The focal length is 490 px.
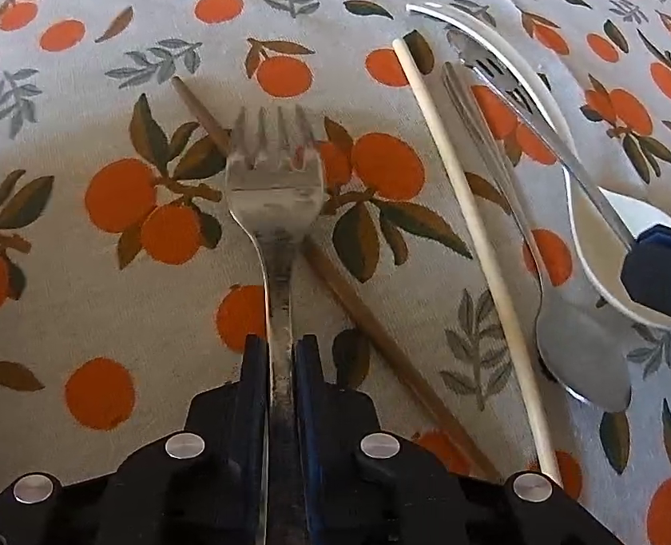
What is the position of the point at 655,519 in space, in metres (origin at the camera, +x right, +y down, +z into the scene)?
(0.114, 0.089, 0.130)

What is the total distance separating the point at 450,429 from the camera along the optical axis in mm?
134

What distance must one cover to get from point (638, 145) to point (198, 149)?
0.191m

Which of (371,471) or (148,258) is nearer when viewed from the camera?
(371,471)

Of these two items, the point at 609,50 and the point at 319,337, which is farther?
the point at 609,50

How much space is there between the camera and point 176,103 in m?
0.162

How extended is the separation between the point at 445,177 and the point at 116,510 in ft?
0.469

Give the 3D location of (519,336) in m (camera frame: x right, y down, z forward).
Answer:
(0.058, 0.020, 0.145)

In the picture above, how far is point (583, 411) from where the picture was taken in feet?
0.464

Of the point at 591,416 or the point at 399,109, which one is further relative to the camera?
the point at 399,109

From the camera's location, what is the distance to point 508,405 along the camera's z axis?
0.456 ft

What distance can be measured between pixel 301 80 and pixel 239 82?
0.023 metres

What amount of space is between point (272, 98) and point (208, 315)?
0.083 meters

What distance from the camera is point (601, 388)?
0.474ft

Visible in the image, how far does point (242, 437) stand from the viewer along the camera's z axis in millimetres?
85

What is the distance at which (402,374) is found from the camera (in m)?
0.138

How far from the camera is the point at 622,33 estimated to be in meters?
0.225

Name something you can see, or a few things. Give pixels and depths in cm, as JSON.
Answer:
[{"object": "pale chopstick", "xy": [474, 228], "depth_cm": 15.6}, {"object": "brown chopstick", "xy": [363, 308], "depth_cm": 14.4}, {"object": "metal fork", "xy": [274, 181], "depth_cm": 13.4}]
